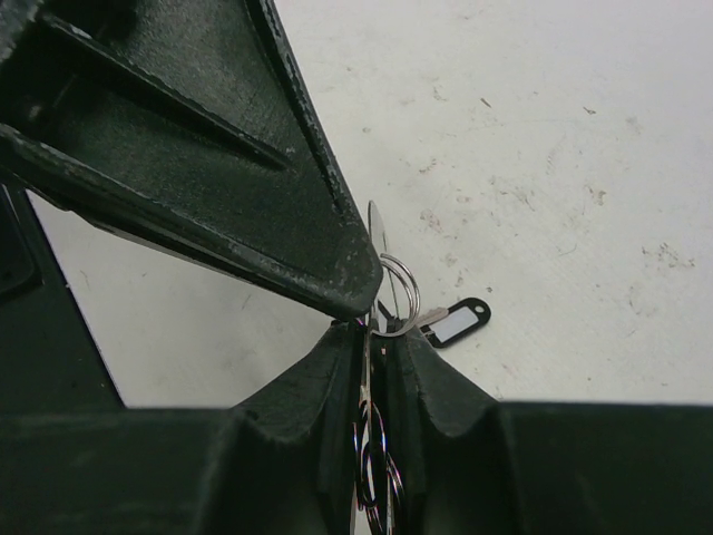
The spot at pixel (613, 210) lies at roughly 13.9 inches from the camera.
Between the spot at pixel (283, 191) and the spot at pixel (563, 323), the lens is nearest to the spot at pixel (283, 191).
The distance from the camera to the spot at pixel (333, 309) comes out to 4.4 inches.
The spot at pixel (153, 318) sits 12.0 inches from the camera.
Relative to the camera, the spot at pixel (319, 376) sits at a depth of 3.7 inches.
